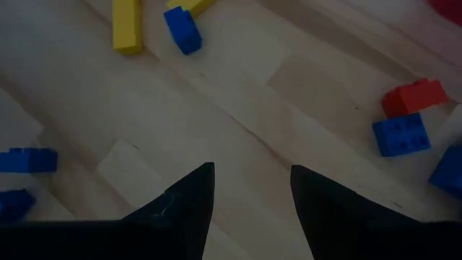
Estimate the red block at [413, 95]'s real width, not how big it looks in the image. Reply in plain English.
I'd say 23 mm.
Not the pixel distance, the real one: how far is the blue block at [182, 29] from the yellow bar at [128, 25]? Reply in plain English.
Around 69 mm, point to point.
